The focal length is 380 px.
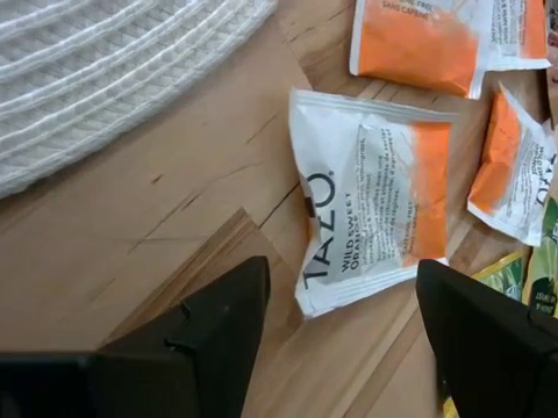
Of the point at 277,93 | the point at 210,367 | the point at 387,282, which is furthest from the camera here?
the point at 387,282

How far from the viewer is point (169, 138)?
0.076 m

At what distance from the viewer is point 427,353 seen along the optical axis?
0.430ft

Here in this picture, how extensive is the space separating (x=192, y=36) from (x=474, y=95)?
3.81 inches

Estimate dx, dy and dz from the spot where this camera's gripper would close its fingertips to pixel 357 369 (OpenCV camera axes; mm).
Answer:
(4, 30, 6)

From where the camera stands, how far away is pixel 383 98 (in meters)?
0.106

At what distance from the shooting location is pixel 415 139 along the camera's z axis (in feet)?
0.365

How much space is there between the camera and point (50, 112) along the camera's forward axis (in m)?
0.064

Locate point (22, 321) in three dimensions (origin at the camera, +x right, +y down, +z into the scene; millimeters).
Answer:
(-45, 20, 69)

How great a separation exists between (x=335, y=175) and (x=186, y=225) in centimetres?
3.9

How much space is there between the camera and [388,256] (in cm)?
11.1

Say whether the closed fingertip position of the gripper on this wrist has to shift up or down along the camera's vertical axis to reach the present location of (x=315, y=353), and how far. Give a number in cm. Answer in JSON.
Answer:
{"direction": "down", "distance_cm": 2.0}

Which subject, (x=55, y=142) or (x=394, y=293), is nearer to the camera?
(x=55, y=142)

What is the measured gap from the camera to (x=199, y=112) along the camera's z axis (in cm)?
7.7

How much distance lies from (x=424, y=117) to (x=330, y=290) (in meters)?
0.061

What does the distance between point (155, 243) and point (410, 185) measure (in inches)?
2.92

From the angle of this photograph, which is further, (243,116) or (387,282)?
(387,282)

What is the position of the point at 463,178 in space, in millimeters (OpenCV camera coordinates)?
(69, -12, 135)

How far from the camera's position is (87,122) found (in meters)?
0.067

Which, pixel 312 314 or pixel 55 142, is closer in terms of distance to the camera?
pixel 55 142

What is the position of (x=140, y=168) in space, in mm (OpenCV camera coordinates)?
(-26, -8, 74)

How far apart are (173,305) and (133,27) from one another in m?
0.054

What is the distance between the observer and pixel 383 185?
0.345ft

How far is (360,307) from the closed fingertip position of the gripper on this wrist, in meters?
0.010

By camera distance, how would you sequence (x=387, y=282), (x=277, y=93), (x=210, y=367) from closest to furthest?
(x=210, y=367), (x=277, y=93), (x=387, y=282)

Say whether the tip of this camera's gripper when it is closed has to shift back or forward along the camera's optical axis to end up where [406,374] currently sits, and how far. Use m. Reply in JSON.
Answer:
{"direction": "forward", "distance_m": 0.018}

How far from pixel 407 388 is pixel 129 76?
5.01 inches
